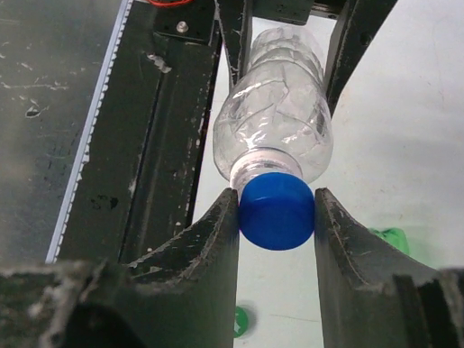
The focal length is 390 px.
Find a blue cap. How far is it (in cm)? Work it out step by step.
Pixel: (277, 206)
Edges: (276, 172), (276, 250)
Size in pixels = 250 - 172 = 78 px
Actual size: about 2.8 cm
Distance = focal length * actual size / size in pixels = 390 * 2.8 / 78 = 14.0 cm
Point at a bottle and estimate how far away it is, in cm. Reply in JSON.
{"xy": [271, 132], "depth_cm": 17.9}
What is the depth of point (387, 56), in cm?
54.5
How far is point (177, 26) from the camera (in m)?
0.49
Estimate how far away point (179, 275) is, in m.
0.07
